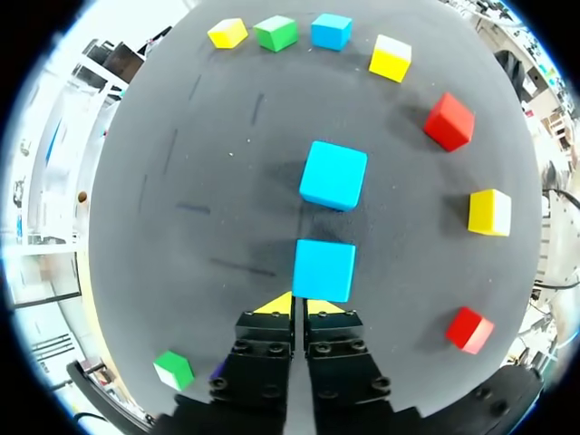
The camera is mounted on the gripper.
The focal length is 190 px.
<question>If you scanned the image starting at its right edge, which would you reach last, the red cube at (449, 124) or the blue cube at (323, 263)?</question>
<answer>the blue cube</answer>
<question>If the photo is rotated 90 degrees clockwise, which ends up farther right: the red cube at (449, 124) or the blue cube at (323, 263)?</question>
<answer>the red cube</answer>
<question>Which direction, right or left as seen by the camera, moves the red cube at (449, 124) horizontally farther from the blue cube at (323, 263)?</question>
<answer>right</answer>
